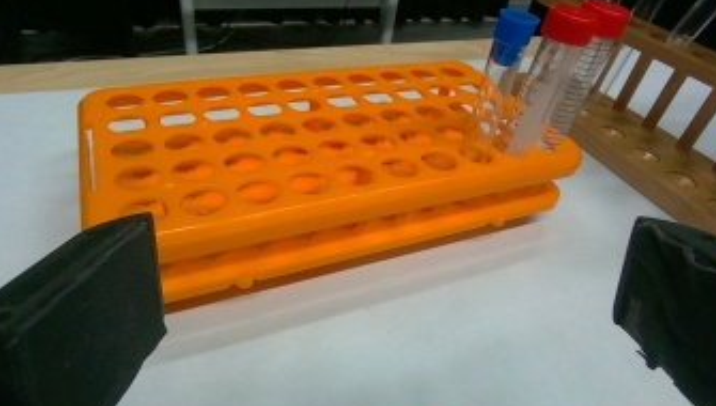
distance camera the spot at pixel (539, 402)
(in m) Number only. 0.187
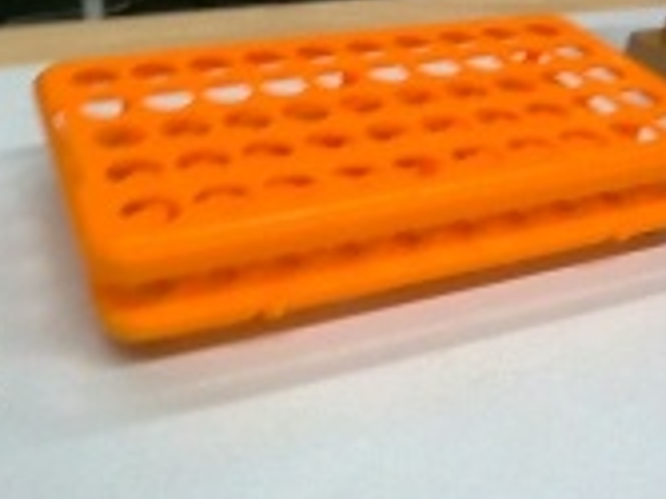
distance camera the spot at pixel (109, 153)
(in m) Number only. 0.278
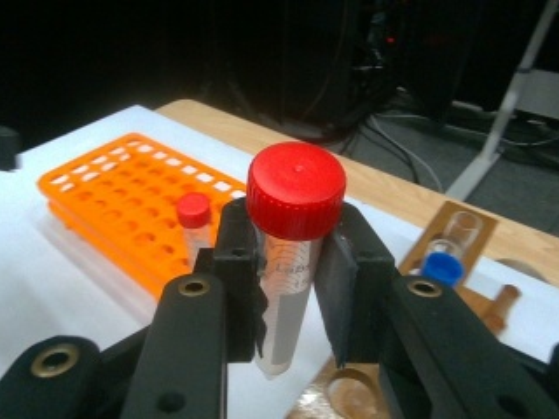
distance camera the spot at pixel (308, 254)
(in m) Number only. 0.084
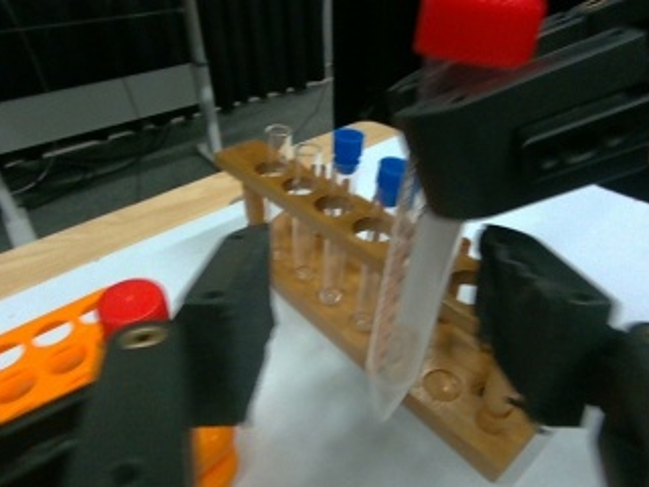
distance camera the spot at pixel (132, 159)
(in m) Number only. 1.898
